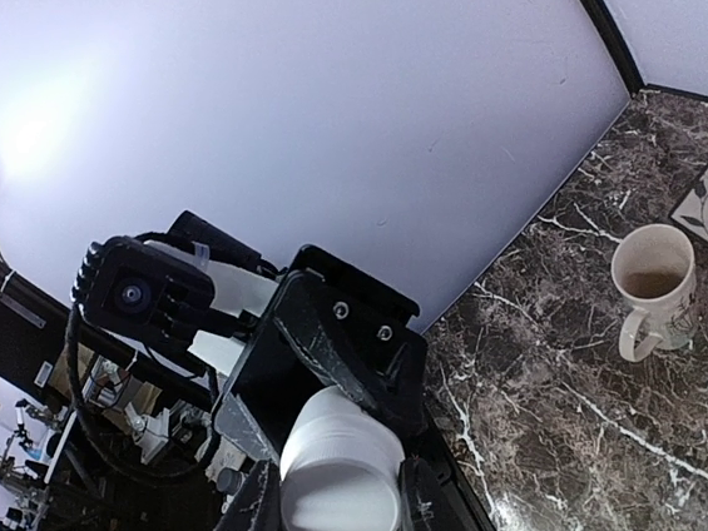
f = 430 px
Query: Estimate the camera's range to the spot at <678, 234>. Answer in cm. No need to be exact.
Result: about 35 centimeters
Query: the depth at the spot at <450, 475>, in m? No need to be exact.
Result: about 0.53 meters
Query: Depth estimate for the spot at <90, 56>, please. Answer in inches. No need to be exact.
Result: about 18 inches
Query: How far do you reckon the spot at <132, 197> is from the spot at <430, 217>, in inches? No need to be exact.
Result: about 18 inches
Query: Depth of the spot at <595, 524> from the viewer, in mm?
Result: about 362 millimeters
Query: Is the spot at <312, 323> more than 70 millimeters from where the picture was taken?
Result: yep
